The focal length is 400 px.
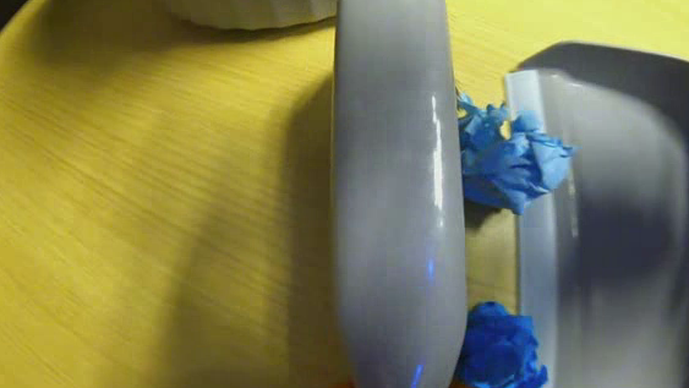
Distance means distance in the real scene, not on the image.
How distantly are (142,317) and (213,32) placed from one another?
0.171m

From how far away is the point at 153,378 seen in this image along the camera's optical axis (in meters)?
0.154

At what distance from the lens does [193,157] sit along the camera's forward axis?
17.7 cm

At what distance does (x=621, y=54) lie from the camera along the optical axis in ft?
0.501

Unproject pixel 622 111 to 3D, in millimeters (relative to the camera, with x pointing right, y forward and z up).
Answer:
(147, 168, 53)

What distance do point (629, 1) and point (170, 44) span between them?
0.300m

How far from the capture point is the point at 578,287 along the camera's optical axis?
0.151 m

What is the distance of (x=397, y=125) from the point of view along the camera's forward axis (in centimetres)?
9.6

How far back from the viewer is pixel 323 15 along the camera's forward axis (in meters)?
0.178

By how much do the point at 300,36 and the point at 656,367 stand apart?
274 mm

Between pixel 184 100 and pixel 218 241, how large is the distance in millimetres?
84

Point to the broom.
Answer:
(394, 198)

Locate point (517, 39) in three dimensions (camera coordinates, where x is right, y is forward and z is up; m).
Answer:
(0.092, 0.186, 0.099)

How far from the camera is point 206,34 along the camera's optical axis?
194 millimetres

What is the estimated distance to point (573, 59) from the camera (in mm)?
166
